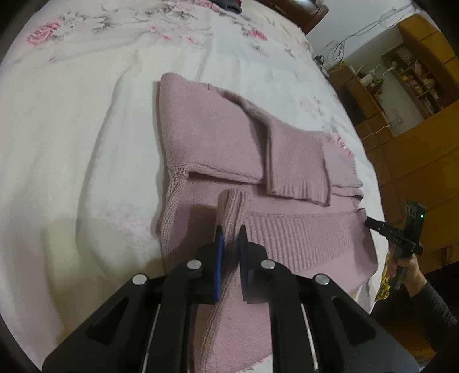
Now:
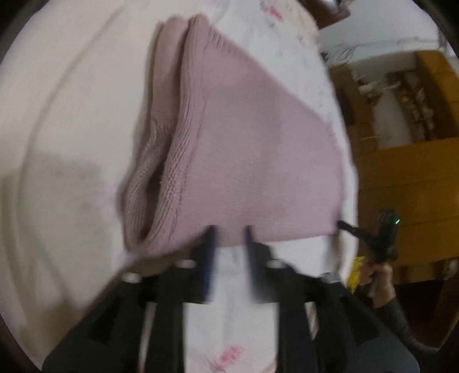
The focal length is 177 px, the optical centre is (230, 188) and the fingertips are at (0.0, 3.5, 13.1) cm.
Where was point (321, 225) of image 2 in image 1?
[347, 228]
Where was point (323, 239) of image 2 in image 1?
[352, 239]
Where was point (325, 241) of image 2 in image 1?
[355, 240]
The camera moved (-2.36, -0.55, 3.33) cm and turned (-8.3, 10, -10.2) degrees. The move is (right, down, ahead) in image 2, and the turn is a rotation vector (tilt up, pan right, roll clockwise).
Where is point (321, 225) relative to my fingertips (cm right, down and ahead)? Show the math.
In image 1: (347, 228)
Lens distortion: too large to triangulate
Estimated depth: about 28.0 cm
Right of the camera: about 16.2 cm
Down from the camera: about 6.6 cm
From the fingertips = (right, down, depth) - fingertips = (16.2, 6.6, 28.0) - (0.0, 3.5, 13.1) = (16.2, 3.1, 14.9) cm
Between the fingers? no
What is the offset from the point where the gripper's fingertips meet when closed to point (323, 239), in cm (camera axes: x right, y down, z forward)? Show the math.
In image 1: (352, 239)
Lens distortion: too large to triangulate
Estimated depth: about 29.3 cm
Right of the camera: about 17.7 cm
Down from the camera: about 9.7 cm
From the fingertips = (right, down, depth) - fingertips = (17.7, 9.7, 29.3) - (0.0, 3.5, 13.1) = (17.7, 6.2, 16.2) cm
Between the fingers? no
